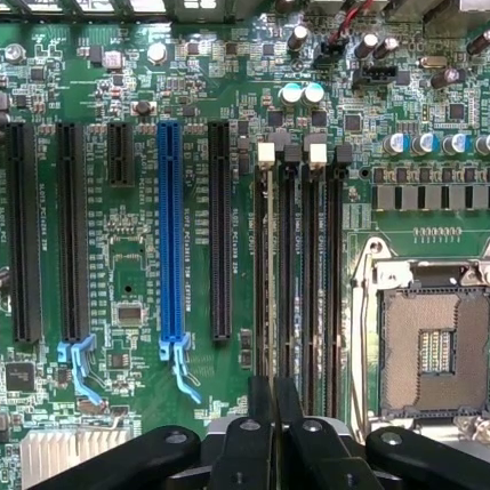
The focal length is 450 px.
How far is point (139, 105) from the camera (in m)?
0.19
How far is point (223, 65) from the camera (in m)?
0.19
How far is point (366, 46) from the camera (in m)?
0.18
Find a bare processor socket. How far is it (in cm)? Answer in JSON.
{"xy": [435, 351], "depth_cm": 20.2}
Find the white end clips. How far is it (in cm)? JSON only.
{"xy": [267, 151], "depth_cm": 18.0}
